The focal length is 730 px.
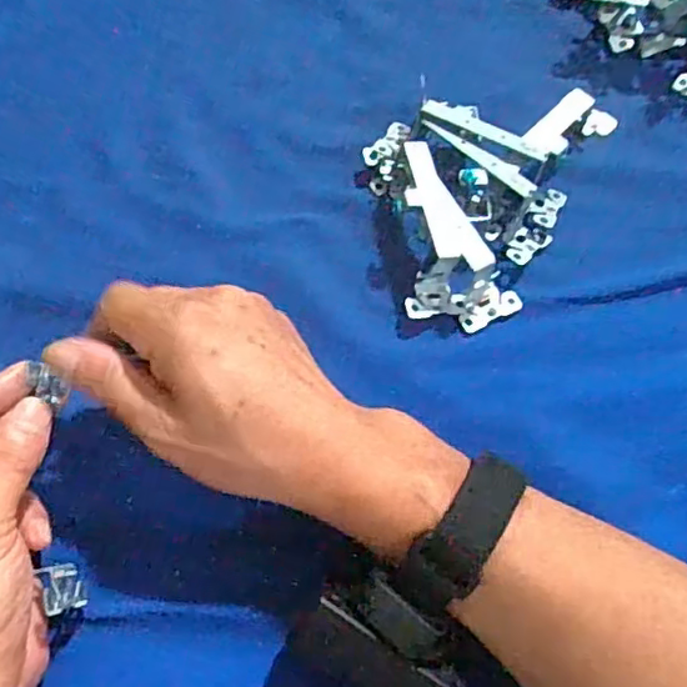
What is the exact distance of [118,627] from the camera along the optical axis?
1.064 feet

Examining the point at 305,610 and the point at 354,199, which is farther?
the point at 354,199

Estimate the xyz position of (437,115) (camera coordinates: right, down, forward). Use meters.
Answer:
(0.050, -0.120, 0.383)

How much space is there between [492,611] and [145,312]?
0.18 meters

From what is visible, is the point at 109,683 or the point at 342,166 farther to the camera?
the point at 342,166

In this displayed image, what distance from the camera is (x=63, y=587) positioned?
30.7 centimetres

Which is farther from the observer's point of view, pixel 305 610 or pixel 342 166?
pixel 342 166

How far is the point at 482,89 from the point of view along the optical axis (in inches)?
16.61

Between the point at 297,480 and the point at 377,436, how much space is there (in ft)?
0.12

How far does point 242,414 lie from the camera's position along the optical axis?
0.28 metres

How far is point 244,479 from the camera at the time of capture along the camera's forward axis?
0.944 feet

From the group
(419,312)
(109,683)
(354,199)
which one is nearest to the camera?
(109,683)

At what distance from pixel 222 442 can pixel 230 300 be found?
6.0 centimetres

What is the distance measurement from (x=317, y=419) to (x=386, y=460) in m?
0.03

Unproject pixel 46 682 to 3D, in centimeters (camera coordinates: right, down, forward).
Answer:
(-12.8, 14.6, 31.3)

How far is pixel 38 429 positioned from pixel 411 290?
186mm

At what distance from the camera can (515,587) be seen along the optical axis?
0.27 metres

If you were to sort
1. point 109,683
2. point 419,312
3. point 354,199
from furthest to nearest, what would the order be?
point 354,199, point 419,312, point 109,683

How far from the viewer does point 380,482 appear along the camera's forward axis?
0.28 meters

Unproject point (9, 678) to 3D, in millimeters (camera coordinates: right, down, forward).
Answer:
(-128, 128, 277)

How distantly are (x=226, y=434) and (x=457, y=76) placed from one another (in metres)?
0.27

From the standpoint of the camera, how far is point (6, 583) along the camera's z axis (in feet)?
0.90

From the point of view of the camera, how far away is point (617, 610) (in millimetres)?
259
